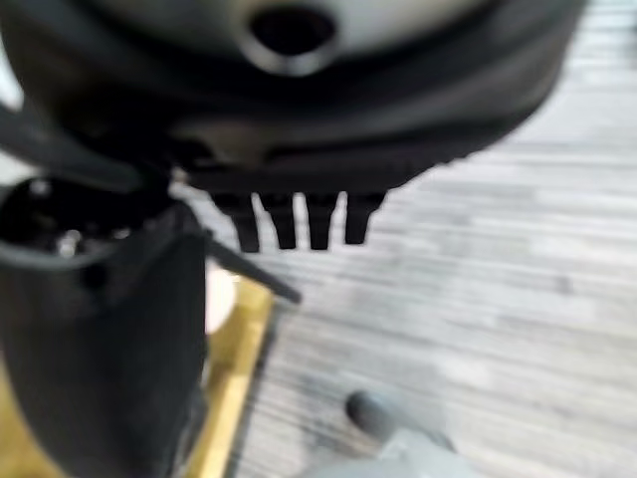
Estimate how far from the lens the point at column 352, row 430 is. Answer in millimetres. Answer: 526
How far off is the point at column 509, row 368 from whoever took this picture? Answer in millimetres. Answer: 476
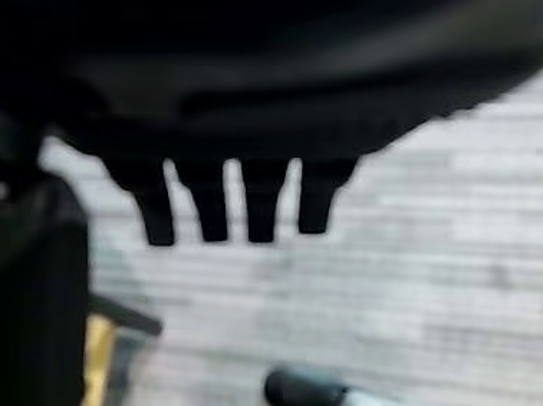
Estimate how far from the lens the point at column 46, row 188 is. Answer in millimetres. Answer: 66
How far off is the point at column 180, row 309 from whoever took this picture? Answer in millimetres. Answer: 605
